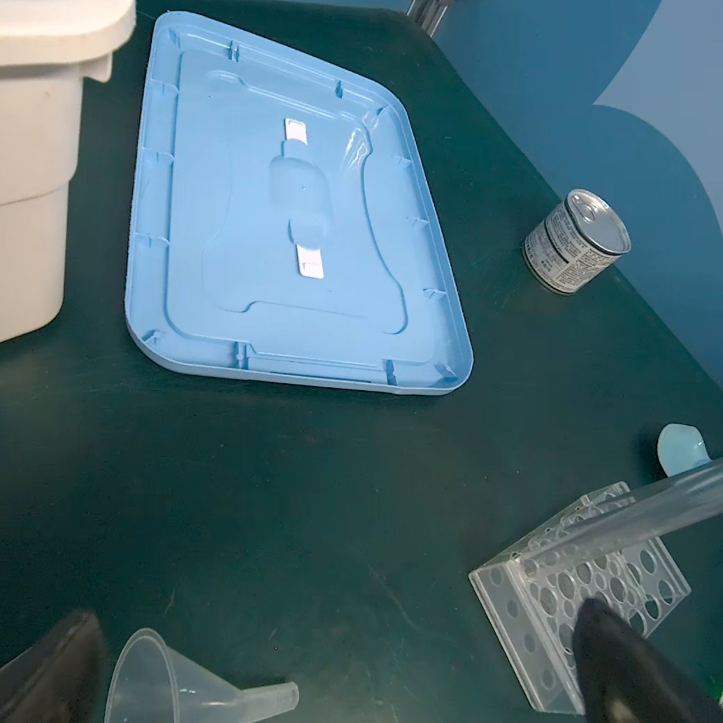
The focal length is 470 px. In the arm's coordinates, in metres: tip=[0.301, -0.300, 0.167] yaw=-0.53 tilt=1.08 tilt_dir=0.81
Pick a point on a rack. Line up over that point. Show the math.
Rack: at (612, 587)
Spot straight below the gripper: (196, 662)
Offset right in the picture ≈ 0.240 m
Offset up in the picture ≈ 0.037 m
Picture right, in the arm's axes = (cos(yaw), sin(yaw)) = (cos(-0.53), sin(-0.53)) = (0.863, -0.506)
Picture up, in the arm's axes = (-sin(yaw), cos(yaw)) = (0.506, 0.863)
Move = offset right * picture right + offset up * picture up = 0.240 * (0.863, -0.506) + 0.037 * (0.506, 0.863) = (0.226, -0.090) m
Target = tip + move = (0.301, -0.300) + (0.226, -0.090) = (0.527, -0.390) m
Length of the move = sqrt(0.226^2 + (-0.090)^2) = 0.243 m
Lined up before moving (within 0.02 m)? 0.243 >= 0.02, so no
